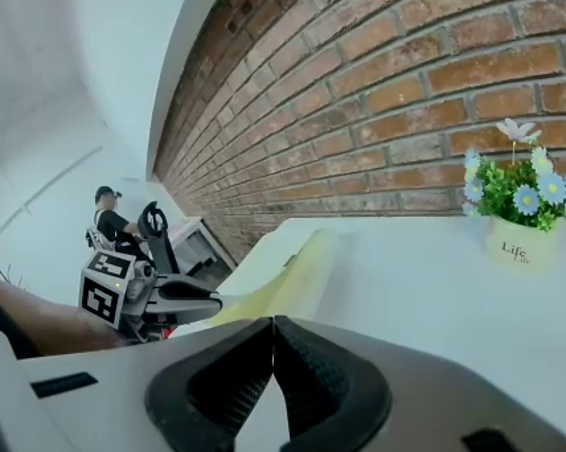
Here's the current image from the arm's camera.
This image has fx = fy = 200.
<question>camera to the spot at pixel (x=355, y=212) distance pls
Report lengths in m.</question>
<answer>0.575 m</answer>
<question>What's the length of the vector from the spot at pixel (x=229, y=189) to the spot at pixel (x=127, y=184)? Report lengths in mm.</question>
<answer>1994 mm</answer>
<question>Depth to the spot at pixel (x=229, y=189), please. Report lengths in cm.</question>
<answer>103.9 cm</answer>
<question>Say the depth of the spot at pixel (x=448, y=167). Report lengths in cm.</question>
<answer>32.5 cm</answer>
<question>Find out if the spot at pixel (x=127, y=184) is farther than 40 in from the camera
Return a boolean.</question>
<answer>true</answer>
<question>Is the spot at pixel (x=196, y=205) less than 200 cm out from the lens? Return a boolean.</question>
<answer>true</answer>
